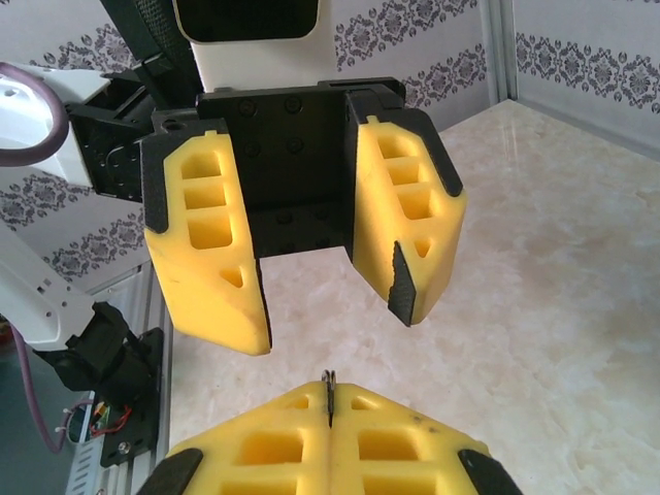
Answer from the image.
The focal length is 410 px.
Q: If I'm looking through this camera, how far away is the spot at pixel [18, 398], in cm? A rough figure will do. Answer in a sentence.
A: The distance between the lens and the spot at pixel [18, 398] is 61 centimeters.
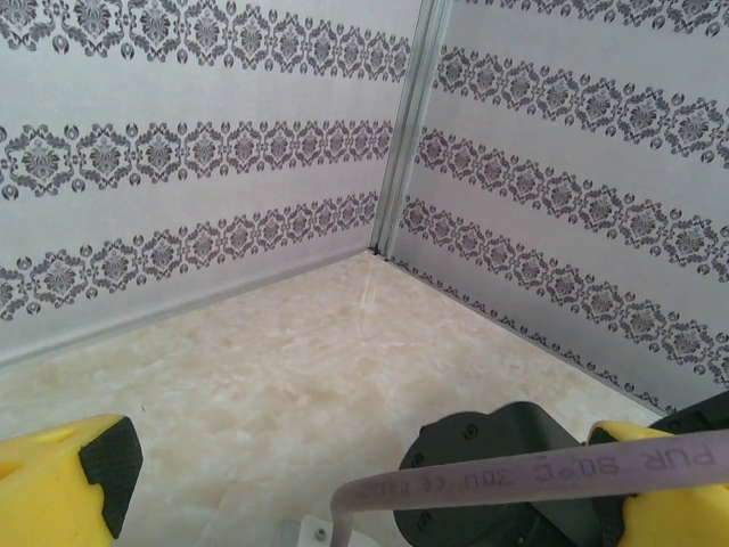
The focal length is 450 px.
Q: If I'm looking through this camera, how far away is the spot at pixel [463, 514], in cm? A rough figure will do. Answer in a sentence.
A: The distance between the lens and the spot at pixel [463, 514] is 16 centimeters.
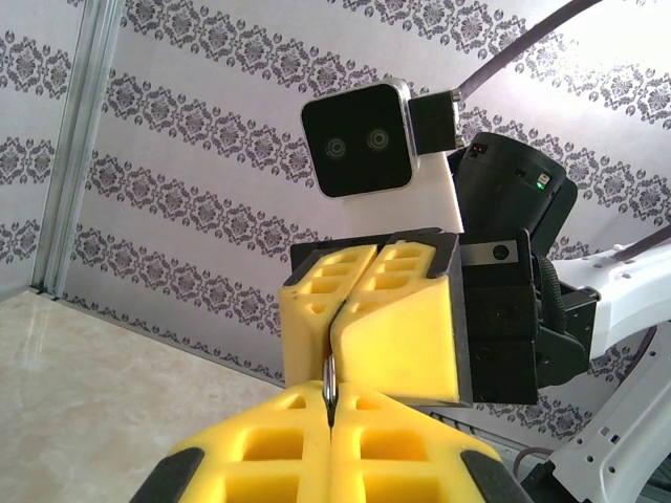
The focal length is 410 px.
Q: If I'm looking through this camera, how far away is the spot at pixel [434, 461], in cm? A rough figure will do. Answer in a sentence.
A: The distance between the lens and the spot at pixel [434, 461] is 6 centimeters.
